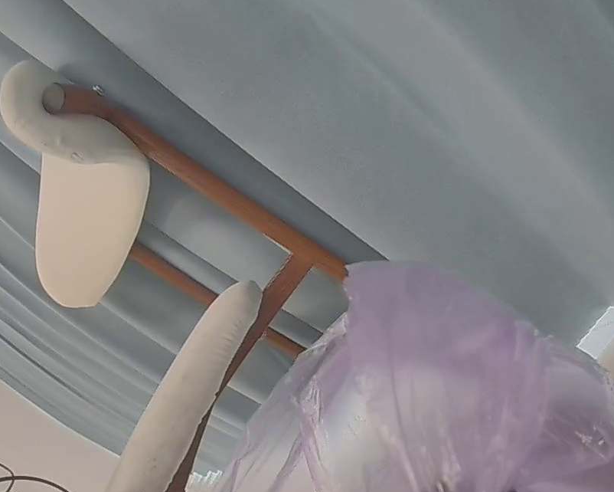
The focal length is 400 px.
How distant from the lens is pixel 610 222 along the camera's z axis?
0.264 meters

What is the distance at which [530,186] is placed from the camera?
33.5 cm

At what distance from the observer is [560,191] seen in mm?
295

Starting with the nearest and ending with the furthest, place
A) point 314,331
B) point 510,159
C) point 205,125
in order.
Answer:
point 510,159, point 205,125, point 314,331

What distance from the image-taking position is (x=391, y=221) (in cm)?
41.5

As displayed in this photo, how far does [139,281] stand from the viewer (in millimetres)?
775

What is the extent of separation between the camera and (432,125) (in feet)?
1.275

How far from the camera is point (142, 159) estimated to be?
483mm

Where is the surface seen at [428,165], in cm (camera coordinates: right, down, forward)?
(12.1, -8.6, 39.8)

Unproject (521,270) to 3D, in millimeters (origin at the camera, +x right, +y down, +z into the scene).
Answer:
(250, 27, 423)

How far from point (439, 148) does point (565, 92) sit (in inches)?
6.21

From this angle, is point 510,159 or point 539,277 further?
point 539,277

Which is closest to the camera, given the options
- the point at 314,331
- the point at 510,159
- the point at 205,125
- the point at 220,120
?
the point at 510,159

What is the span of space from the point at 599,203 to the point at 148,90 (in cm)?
48.8

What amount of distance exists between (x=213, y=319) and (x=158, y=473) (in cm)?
16.9

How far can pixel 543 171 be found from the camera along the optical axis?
290mm

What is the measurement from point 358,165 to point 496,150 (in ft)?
0.450

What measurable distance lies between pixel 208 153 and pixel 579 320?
52.0 centimetres

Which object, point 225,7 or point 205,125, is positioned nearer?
point 225,7

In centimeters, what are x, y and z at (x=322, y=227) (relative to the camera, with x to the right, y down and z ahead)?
(1.9, -2.3, 51.4)

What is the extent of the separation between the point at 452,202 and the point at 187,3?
0.333 meters

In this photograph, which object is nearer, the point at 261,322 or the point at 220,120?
the point at 220,120

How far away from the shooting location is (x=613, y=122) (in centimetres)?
25.4
